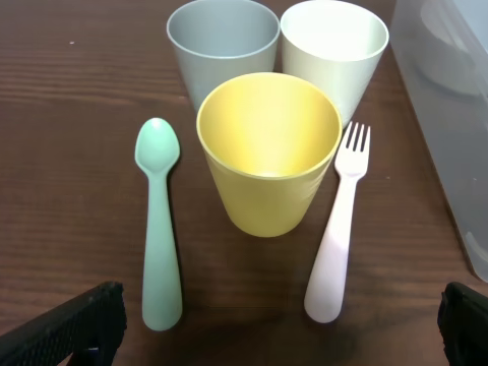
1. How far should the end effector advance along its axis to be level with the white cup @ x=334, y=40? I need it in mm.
It's 213 mm.
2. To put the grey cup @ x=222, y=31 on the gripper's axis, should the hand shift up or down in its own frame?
Go up.
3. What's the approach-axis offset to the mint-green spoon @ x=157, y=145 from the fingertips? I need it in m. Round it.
0.17 m ahead.
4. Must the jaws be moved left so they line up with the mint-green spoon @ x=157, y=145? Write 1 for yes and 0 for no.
1
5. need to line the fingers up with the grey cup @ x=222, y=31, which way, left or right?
Left, as far as I can tell.
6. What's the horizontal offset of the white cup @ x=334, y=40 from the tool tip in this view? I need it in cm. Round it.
About 5 cm right.
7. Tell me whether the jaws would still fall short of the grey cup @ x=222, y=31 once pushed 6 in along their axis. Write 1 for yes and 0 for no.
1
